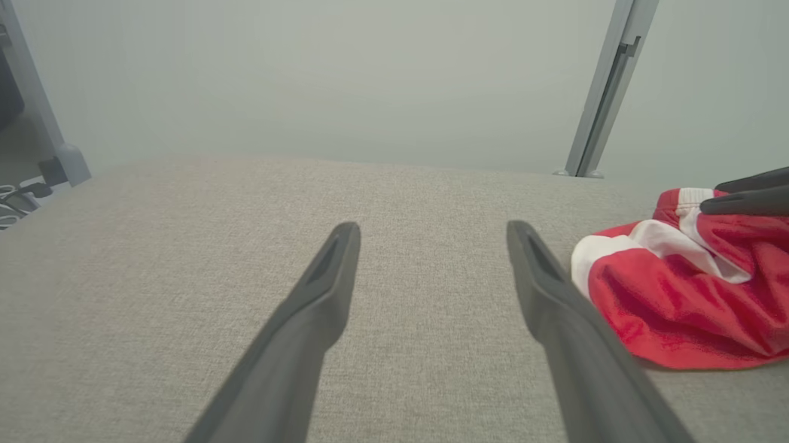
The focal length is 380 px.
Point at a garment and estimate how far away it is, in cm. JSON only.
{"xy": [719, 289], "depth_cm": 21.9}
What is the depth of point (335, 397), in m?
0.182
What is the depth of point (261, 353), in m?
0.064
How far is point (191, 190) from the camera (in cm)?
33.4
